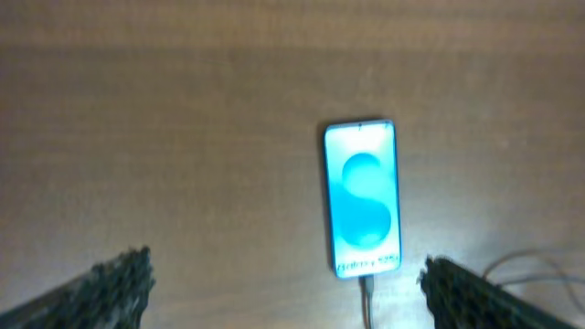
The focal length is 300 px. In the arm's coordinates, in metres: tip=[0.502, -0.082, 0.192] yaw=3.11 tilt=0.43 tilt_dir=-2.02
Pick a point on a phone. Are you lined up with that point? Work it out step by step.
Phone: pixel (360, 142)
Going straight down, the gripper lands at: (254, 186)
Gap right in the picture ≈ 0.104 m
Gap up in the picture ≈ 0.044 m
Picture right, in the arm's axes = (cos(yaw), sin(yaw)) = (cos(3.11), sin(3.11)) = (-1.000, 0.032)
Picture up, in the arm's axes = (-sin(yaw), cos(yaw)) = (-0.032, -1.000)
Move = gap right · picture right + gap up · picture up = 0.104 · (-1.000, 0.032) + 0.044 · (-0.032, -1.000) = (-0.105, -0.041) m
Target = tip + move = (0.502, -0.082) + (-0.105, -0.041) = (0.397, -0.123) m
Distance to move = √((-0.105)² + (-0.041)²) = 0.113 m
Lined up (within 0.02 m)? 0.113 ≥ 0.02, so no
